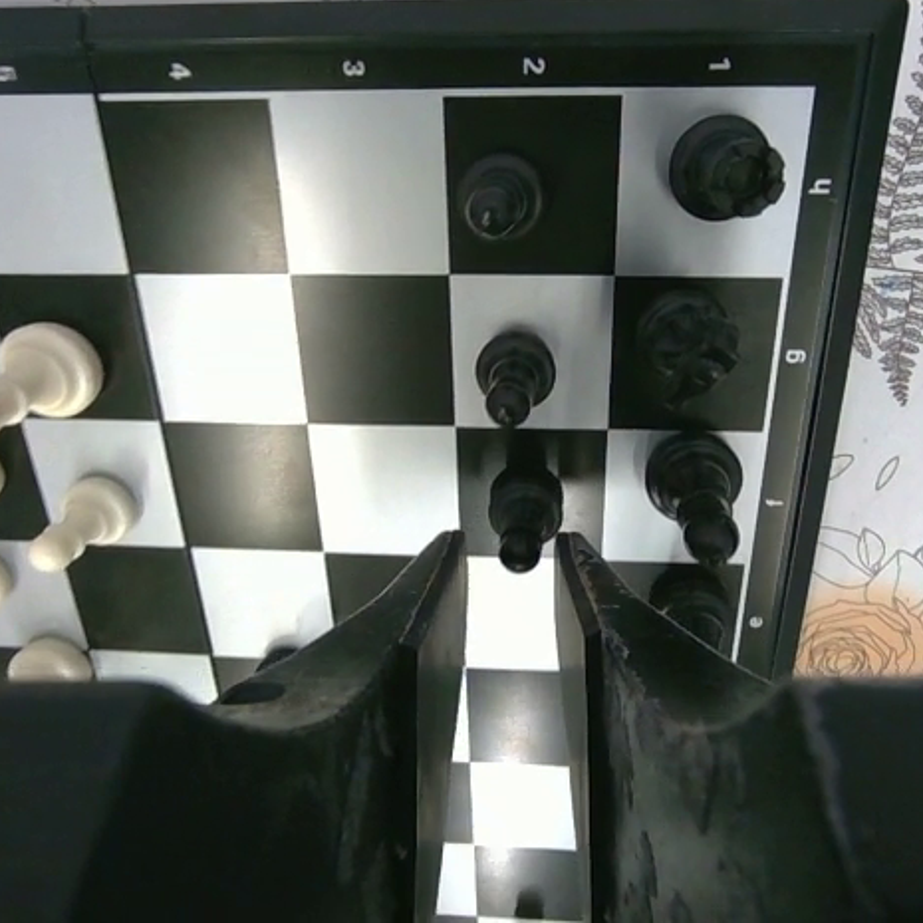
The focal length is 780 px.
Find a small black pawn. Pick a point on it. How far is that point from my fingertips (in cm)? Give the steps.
Where the fingertips would meet: at (504, 556), depth ≈ 14.9 cm
Small black pawn: at (513, 366), depth ≈ 14.6 cm
Ahead = object depth - fingertip depth = 14.6 - 14.9 = -0.3 cm
Right of the fingertips ≈ 0.2 cm
Down from the fingertips ≈ -3.6 cm
Straight-line distance = sqrt(ahead^2 + right^2 + down^2) = sqrt((-0.3)^2 + 0.2^2 + (-3.6)^2) = 3.6 cm
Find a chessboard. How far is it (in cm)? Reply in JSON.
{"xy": [217, 189], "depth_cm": 14.6}
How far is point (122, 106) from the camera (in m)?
0.141
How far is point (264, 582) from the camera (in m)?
0.183
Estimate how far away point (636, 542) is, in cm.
17.1
